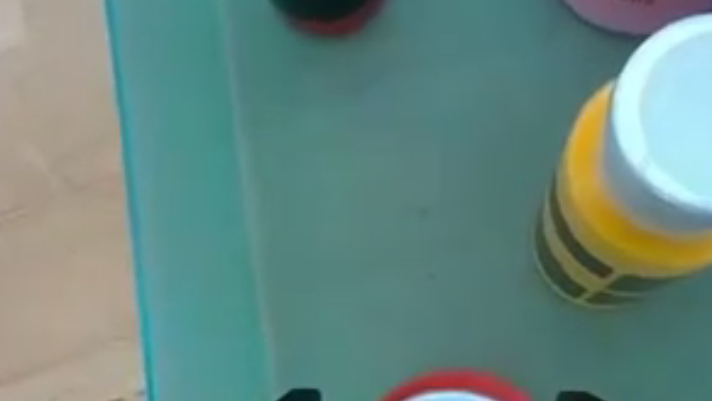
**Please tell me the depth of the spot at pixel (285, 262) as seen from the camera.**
211 millimeters.

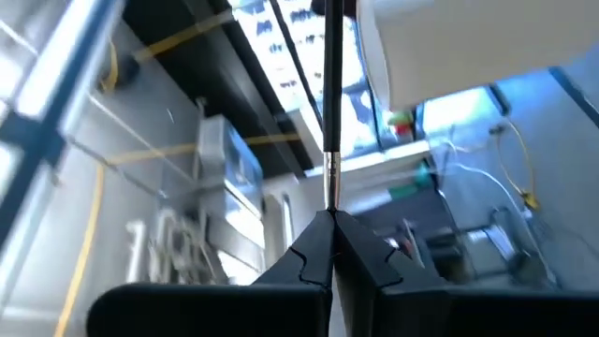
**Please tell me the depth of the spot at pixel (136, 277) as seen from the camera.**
2196 millimeters.

